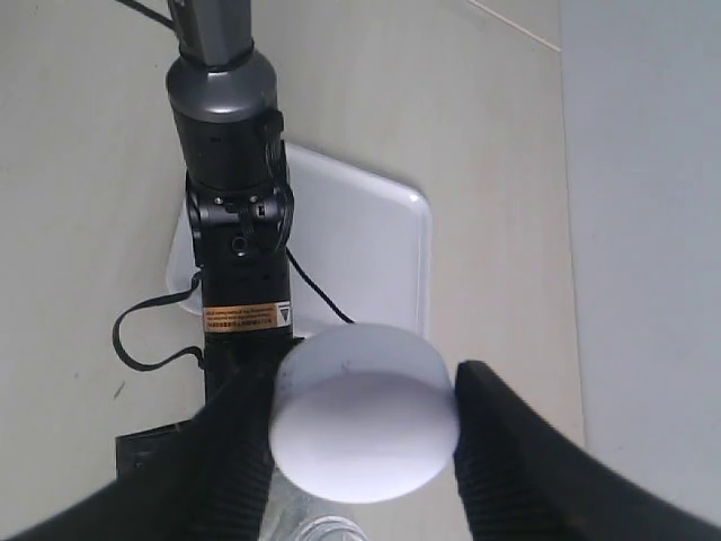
Ranking the spot at (62,453) and the spot at (460,445) by depth, the farther comes out as the spot at (62,453).
